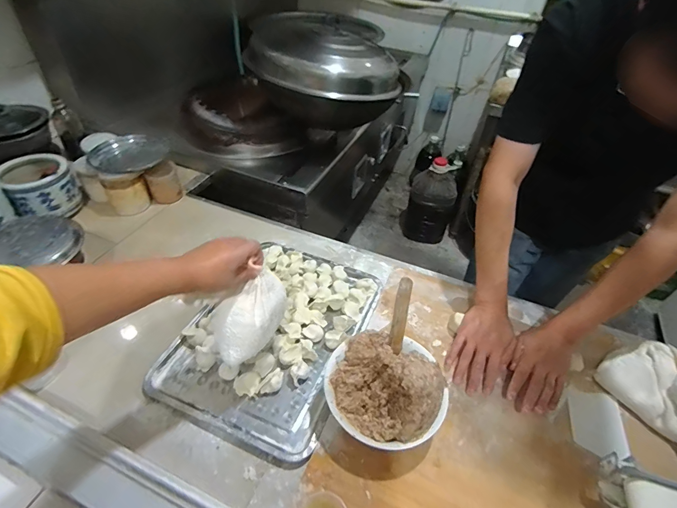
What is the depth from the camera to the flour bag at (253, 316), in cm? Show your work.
Edge pixels: (215, 349), (286, 293)
Real size parallel to the image plane ~ 14.3 cm
Size in pixels = sqrt((286 - 215)**2 + (349 - 293)**2) = 90 px
Focal length ~ 360 px
Depth = focal length * real size / size in pixels = 360 * 14.3 / 90 = 57.2 cm
